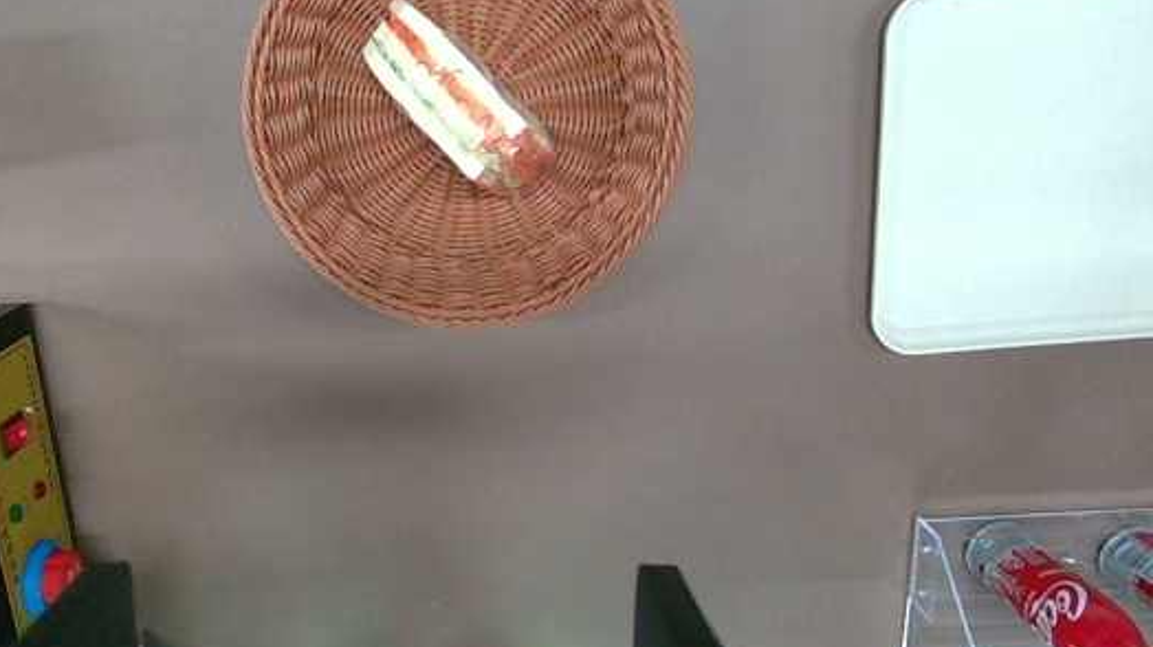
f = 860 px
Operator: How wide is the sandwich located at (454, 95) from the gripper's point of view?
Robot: 5.2 cm.
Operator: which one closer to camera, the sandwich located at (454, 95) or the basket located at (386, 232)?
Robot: The sandwich.
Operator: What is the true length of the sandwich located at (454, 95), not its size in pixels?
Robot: 14.2 cm.
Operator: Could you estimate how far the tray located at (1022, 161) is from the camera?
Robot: 60.9 cm.
